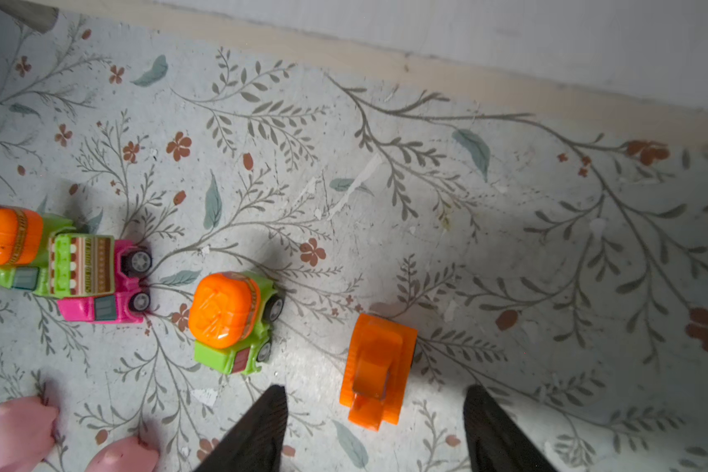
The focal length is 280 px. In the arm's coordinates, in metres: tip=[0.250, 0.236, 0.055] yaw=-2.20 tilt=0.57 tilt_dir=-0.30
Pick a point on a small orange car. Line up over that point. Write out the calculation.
Small orange car: pixel (383, 342)
Spot straight below the gripper: (381, 381)
Offset right in the image ≈ -0.001 m
Offset up in the image ≈ 0.012 m
Image right, in the arm's axes = (cos(yaw), sin(yaw)) = (cos(-2.20), sin(-2.20)) = (-0.589, -0.808)
Image up, in the arm's axes = (-sin(yaw), cos(yaw)) = (0.808, -0.589)
Move = offset right * image right + offset up * image up = -0.001 * (-0.589, -0.808) + 0.012 * (0.808, -0.589) = (0.010, -0.006) m
New position = tip + move = (0.250, 0.236) + (0.010, -0.006) = (0.260, 0.230) m
Length of the move = sqrt(0.010^2 + (-0.006)^2) = 0.012 m
Lined up already (within 0.02 m)? 0.012 < 0.02, so yes
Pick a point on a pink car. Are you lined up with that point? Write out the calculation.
Pink car: pixel (99, 267)
Spot straight below the gripper: (381, 381)
Offset right in the image ≈ -0.152 m
Offset up in the image ≈ 0.042 m
Image right, in the arm's axes = (cos(yaw), sin(yaw)) = (cos(-2.20), sin(-2.20)) = (-0.589, -0.808)
Image up, in the arm's axes = (-sin(yaw), cos(yaw)) = (0.808, -0.589)
Move = offset right * image right + offset up * image up = -0.152 * (-0.589, -0.808) + 0.042 * (0.808, -0.589) = (0.123, 0.098) m
New position = tip + move = (0.250, 0.236) + (0.123, 0.098) = (0.373, 0.334) m
Length of the move = sqrt(0.123^2 + 0.098^2) = 0.157 m
Lined up (within 0.02 m)? 0.157 >= 0.02, so no
